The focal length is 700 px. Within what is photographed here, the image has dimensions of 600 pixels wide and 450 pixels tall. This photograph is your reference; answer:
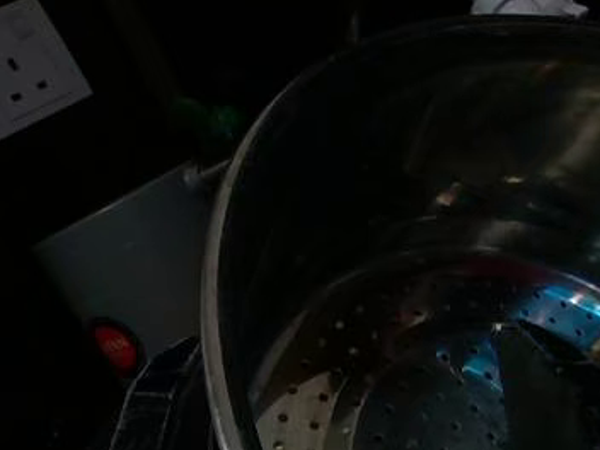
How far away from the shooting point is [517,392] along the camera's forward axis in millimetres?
97

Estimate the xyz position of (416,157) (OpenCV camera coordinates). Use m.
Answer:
(0.027, -0.015, 0.162)

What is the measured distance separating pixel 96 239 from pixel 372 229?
30.8 cm

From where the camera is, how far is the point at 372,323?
0.538 ft

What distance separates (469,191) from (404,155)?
0.079 feet

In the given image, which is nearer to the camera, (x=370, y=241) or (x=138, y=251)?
(x=370, y=241)

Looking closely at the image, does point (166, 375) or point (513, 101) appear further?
point (513, 101)

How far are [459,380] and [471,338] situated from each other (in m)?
0.013

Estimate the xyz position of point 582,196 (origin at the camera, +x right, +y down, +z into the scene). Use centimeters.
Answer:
(7.1, -0.7, 17.5)

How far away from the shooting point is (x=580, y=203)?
17.6cm

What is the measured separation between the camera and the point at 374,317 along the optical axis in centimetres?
16.5

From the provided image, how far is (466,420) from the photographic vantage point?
6.00 inches

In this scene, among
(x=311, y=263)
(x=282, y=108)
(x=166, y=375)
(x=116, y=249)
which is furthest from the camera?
(x=116, y=249)

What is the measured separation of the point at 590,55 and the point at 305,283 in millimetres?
80

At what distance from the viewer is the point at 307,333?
159 millimetres

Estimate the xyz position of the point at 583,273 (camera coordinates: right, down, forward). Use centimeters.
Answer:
(7.5, 1.3, 18.1)

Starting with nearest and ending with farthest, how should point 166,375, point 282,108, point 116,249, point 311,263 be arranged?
point 166,375 < point 282,108 < point 311,263 < point 116,249

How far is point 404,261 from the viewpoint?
173 millimetres

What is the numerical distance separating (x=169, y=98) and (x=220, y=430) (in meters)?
0.537

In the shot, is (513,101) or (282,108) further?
(513,101)

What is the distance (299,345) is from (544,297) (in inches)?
2.64

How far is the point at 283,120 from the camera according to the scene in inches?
4.72

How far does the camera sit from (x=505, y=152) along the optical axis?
0.169 metres
